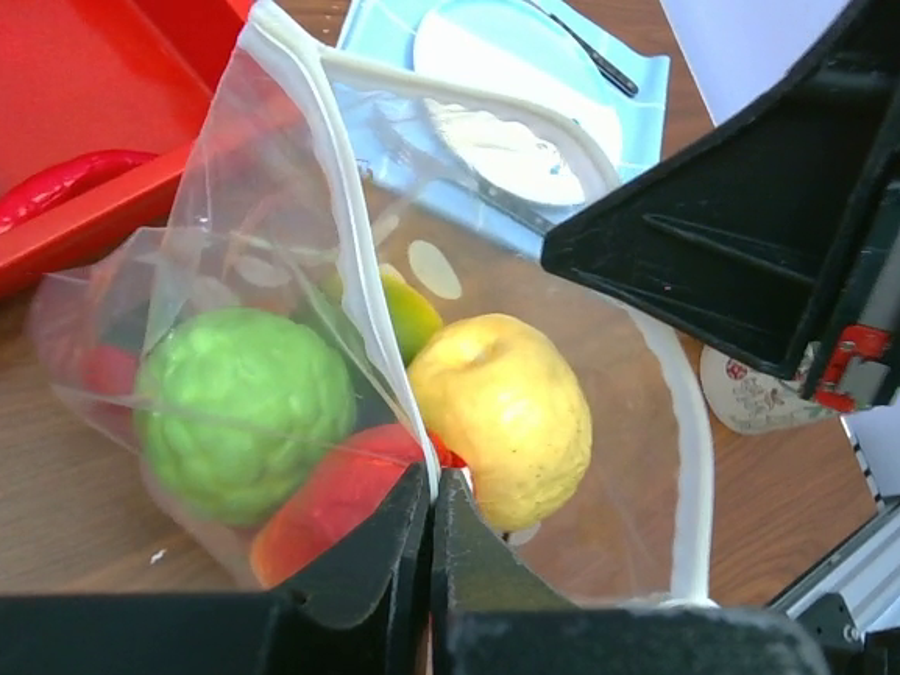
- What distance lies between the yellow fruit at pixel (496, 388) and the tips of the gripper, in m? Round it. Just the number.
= 0.06
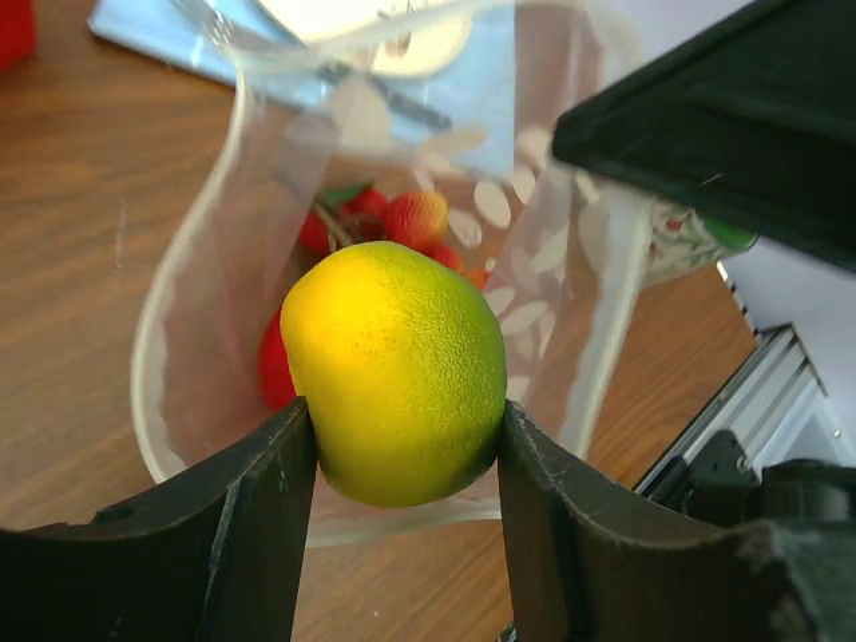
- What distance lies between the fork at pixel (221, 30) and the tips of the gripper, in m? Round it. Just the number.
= 0.33
